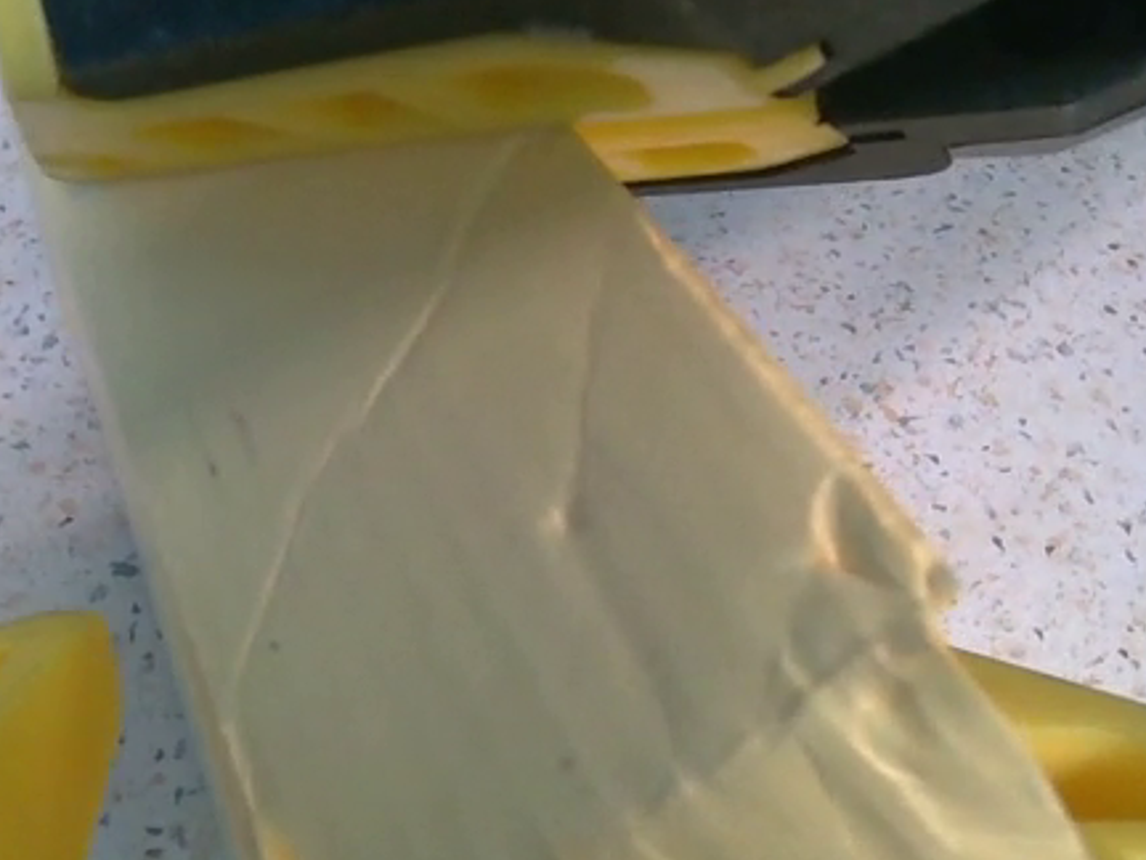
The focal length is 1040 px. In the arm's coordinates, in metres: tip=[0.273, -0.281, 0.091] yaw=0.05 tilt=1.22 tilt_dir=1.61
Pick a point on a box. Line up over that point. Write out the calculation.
Box: at (481, 505)
Where the gripper would land: (440, 670)
Gap right in the image: about 0.002 m
Gap up in the image: about -0.005 m (measured in the arm's xy plane; from this camera angle, the point appears above the landing spot)
Image right, in the arm's axes = (cos(yaw), sin(yaw)) = (cos(0.05), sin(0.05)) = (0.999, 0.050)
Image up, in the arm's axes = (-sin(yaw), cos(yaw)) = (-0.050, 0.999)
Move = gap right * image right + gap up * image up = 0.002 * (0.999, 0.050) + (-0.005) * (-0.050, 0.999) = (0.002, -0.005) m
New position = tip + move = (0.273, -0.281) + (0.002, -0.005) = (0.275, -0.286) m
Distance to move = sqrt(0.002^2 + (-0.005)^2) = 0.005 m
Lined up before the move (within 0.02 m)? 0.005 < 0.02, so yes
